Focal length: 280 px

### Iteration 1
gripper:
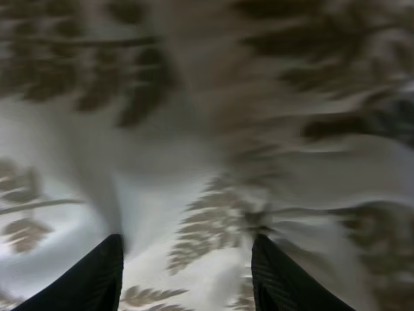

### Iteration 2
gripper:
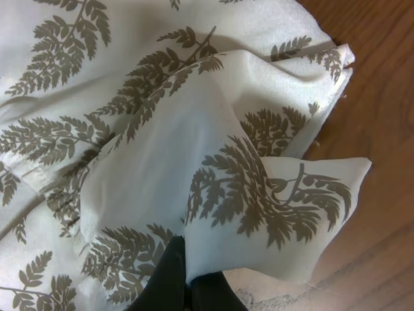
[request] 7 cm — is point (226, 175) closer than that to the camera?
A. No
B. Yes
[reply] A
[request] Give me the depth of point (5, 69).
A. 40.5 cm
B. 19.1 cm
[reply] B
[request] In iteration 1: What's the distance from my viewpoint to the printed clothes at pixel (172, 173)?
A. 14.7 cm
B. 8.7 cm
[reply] B
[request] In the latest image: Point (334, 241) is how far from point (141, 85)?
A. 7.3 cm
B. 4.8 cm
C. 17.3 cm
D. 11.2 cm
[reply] C
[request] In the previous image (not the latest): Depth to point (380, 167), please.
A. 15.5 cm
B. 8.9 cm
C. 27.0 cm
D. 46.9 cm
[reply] B
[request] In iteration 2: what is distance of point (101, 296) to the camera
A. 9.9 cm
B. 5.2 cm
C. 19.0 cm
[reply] C
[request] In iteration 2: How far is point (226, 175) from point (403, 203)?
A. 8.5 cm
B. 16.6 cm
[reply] B
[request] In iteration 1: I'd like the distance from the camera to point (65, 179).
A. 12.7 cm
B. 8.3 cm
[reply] B
